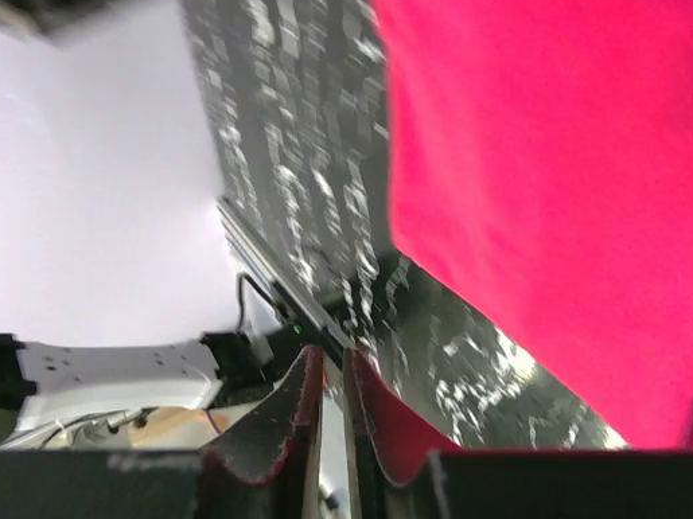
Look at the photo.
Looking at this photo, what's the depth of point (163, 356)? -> 54.0 centimetres.
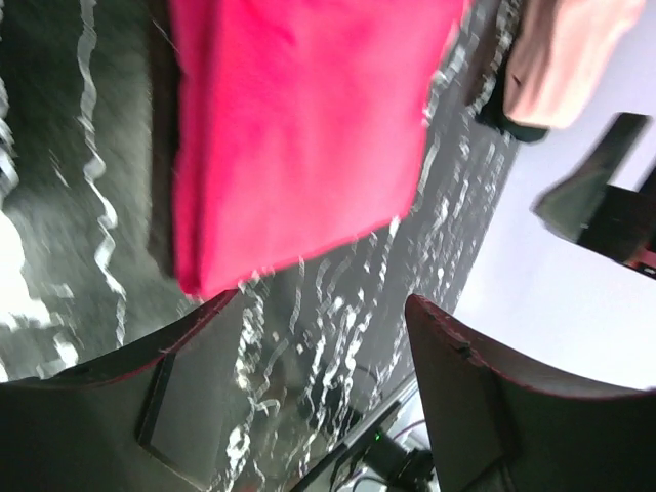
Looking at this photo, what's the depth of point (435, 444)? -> 11.0 centimetres.
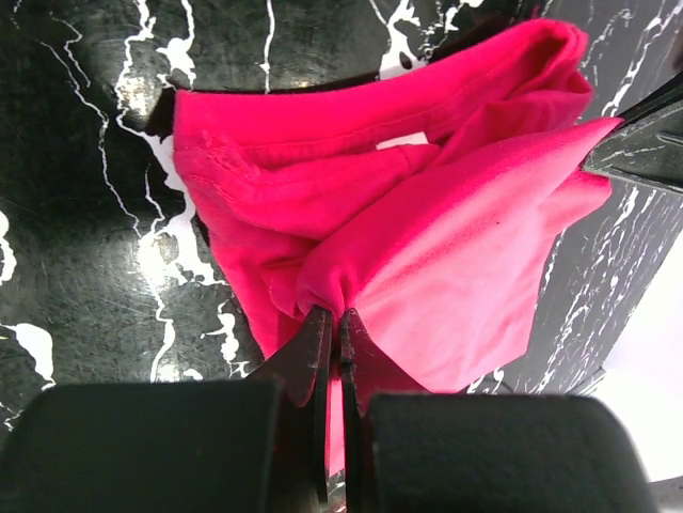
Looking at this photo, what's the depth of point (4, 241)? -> 12.2 centimetres.
